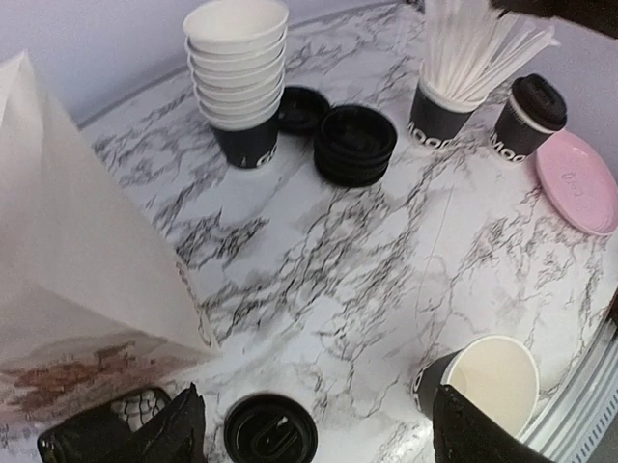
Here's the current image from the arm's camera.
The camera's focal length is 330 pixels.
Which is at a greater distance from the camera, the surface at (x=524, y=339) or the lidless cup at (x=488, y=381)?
The surface at (x=524, y=339)
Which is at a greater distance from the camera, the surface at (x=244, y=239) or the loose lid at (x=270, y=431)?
The surface at (x=244, y=239)
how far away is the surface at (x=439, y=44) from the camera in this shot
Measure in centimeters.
28.4 centimeters
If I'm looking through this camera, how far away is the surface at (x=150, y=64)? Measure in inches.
17.5 inches
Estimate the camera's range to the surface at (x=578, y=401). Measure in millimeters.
287 millimeters
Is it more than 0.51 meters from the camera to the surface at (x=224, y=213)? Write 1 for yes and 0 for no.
0
